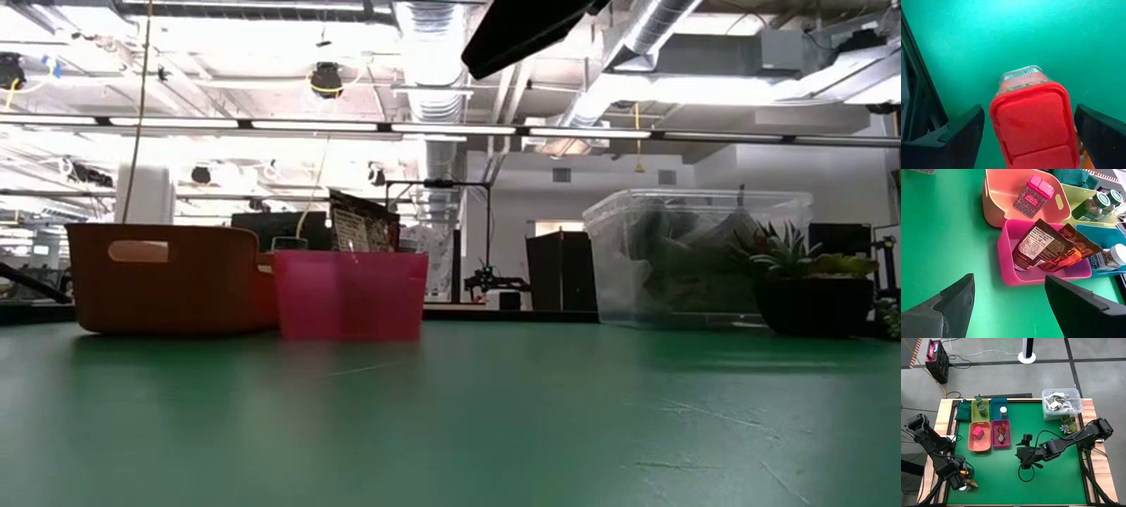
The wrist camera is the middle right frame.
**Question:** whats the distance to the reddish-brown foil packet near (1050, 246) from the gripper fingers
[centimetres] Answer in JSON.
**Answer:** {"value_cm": 18.3}

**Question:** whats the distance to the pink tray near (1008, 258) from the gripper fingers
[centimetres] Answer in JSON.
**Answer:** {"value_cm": 16.5}

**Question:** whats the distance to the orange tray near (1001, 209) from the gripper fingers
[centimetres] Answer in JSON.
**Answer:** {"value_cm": 20.4}

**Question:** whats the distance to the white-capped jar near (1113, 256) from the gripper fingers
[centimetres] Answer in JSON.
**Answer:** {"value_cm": 30.3}

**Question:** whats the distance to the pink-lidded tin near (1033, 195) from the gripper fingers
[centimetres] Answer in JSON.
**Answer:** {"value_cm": 29.8}

